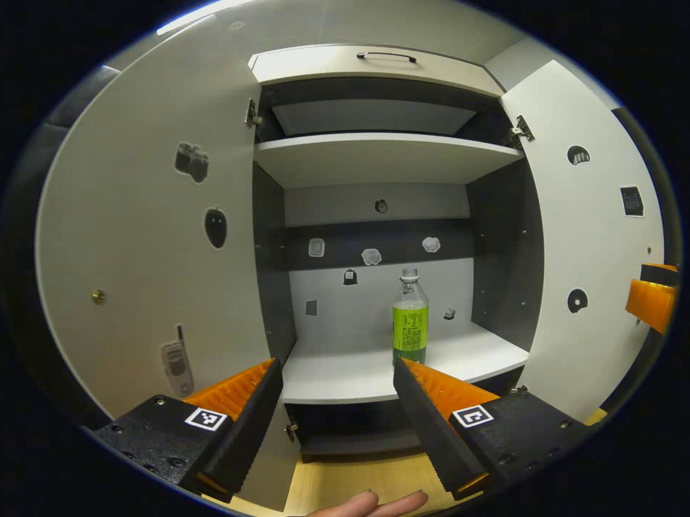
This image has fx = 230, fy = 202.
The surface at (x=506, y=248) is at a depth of 41 cm.
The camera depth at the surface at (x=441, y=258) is 55 cm.
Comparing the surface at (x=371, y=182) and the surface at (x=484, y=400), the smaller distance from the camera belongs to the surface at (x=484, y=400).
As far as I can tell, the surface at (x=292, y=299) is 54 cm from the camera.
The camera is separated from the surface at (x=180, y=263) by 13 cm.
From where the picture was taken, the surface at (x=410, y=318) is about 33 cm away.
